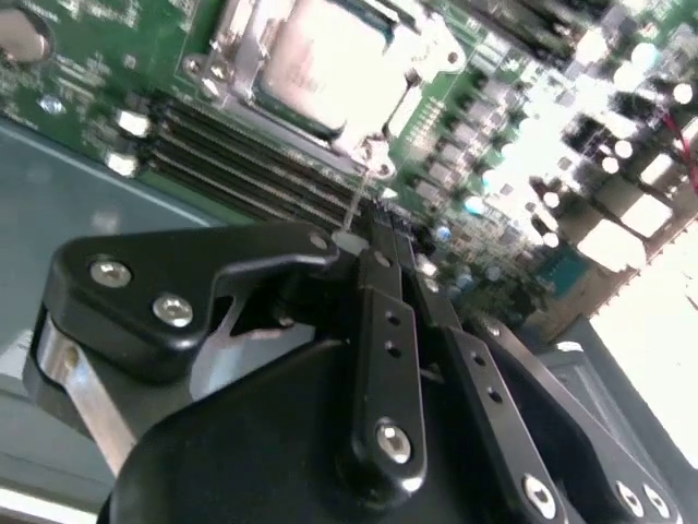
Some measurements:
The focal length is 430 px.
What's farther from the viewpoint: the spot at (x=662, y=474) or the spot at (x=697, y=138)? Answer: The spot at (x=697, y=138), by depth.
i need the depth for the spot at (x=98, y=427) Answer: Its depth is about 6.8 centimeters.
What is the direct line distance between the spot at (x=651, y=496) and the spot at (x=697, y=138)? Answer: They're about 16.6 centimeters apart.
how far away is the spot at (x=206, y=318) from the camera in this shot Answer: The depth is 7.4 centimeters.
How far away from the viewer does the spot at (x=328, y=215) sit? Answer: The depth is 21.7 centimeters.
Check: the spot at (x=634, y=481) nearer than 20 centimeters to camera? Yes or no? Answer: yes
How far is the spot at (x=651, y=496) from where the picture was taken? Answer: Its depth is about 8.0 centimeters.
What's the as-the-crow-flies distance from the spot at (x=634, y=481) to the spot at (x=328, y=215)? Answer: 16.3 centimeters
